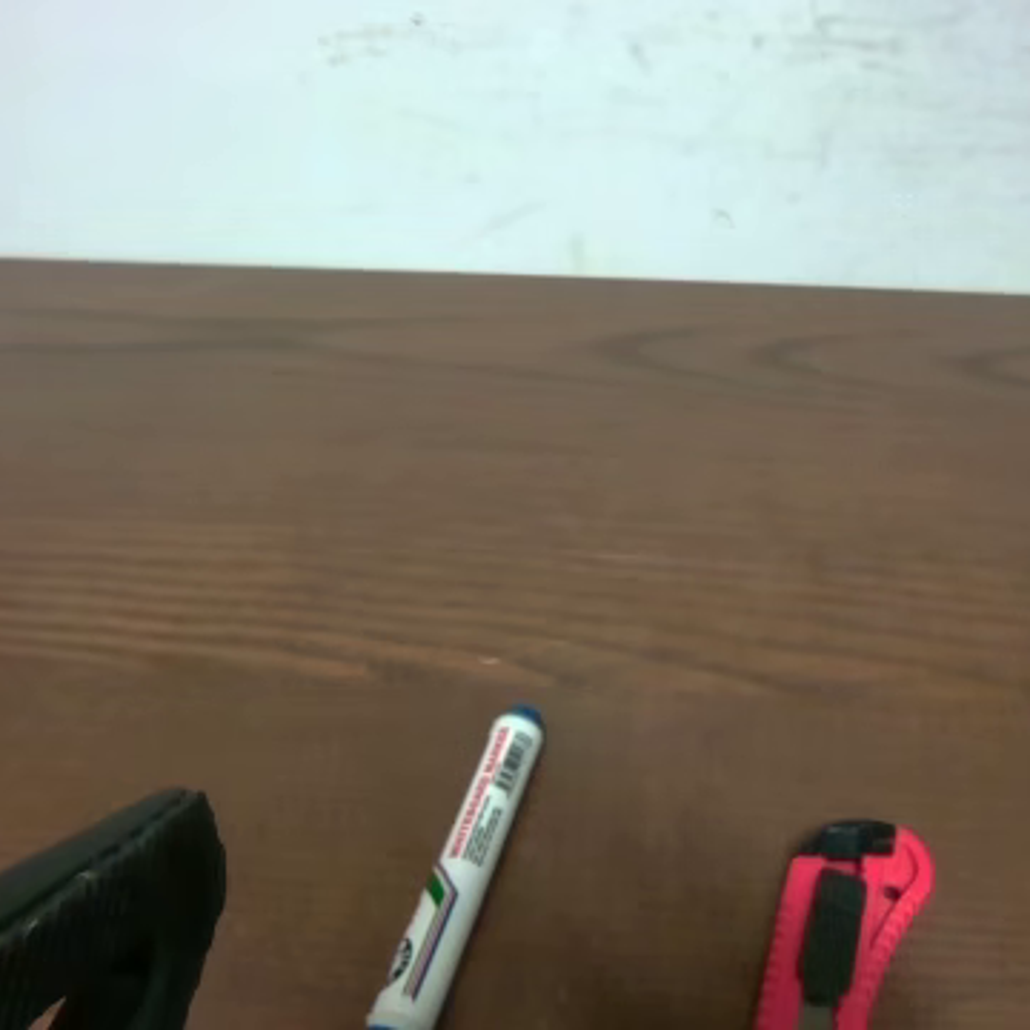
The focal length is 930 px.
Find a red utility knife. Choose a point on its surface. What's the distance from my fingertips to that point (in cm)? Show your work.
Where the fingertips would meet: pixel (635, 844), depth ≈ 9.5 cm
Red utility knife: pixel (856, 882), depth ≈ 24.4 cm
Forward = object depth - fingertip depth = 24.4 - 9.5 = 14.9 cm
Right of the fingertips ≈ 5.7 cm
Down from the fingertips ≈ 6.3 cm
Distance = √(forward² + right² + down²) = √(14.9² + 5.7² + 6.3²) = 17.2 cm
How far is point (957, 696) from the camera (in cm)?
31.4
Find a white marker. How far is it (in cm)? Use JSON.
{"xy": [482, 839], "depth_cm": 24.9}
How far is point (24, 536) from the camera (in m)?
0.372
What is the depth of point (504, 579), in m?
0.357
